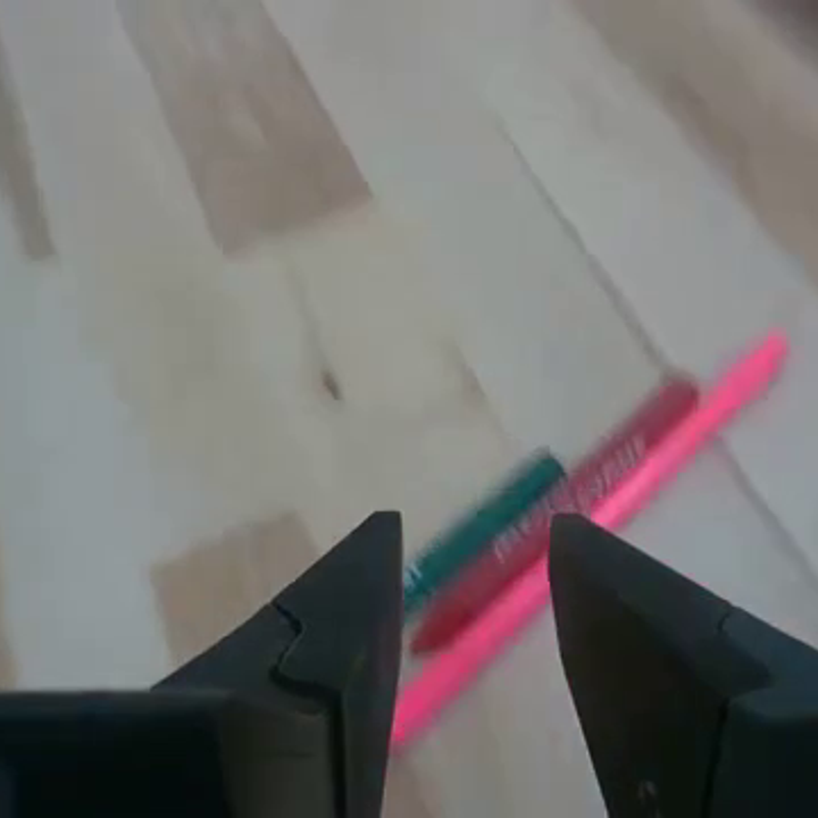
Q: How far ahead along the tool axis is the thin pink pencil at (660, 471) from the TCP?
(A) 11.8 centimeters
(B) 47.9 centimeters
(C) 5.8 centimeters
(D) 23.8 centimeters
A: (C)
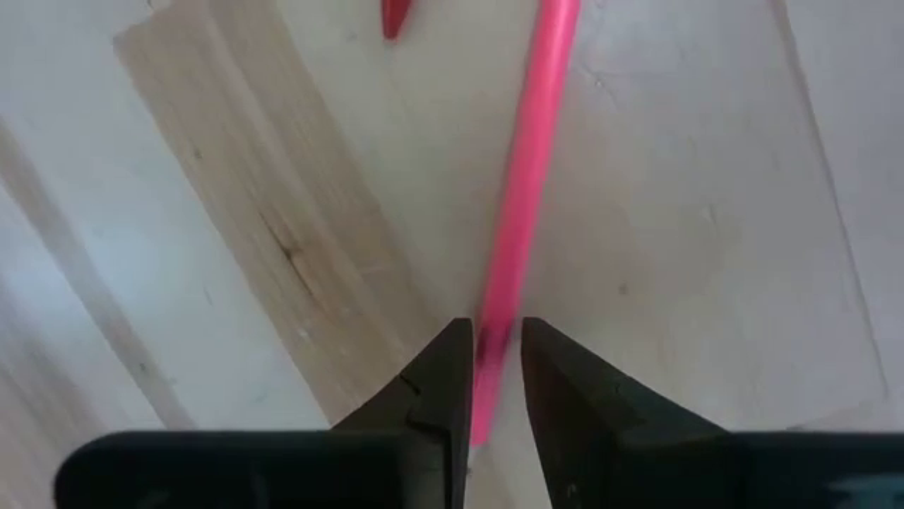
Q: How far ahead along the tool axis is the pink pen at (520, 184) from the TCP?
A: 0.5 centimeters
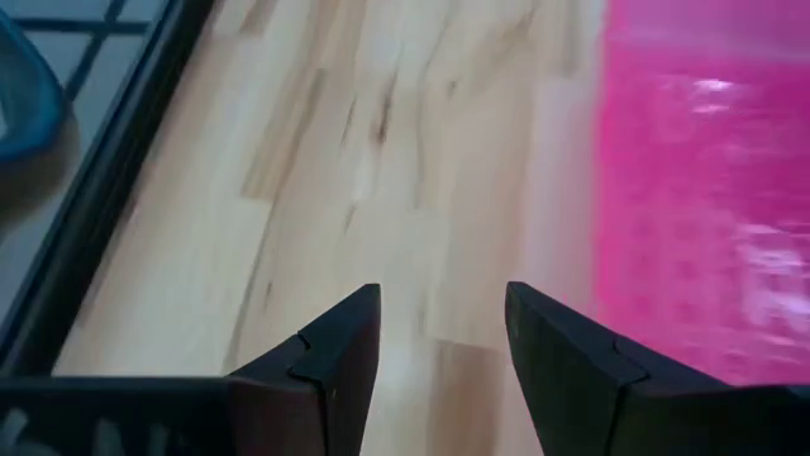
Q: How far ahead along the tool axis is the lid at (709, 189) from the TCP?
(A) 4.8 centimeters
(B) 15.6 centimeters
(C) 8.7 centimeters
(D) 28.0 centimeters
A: (C)
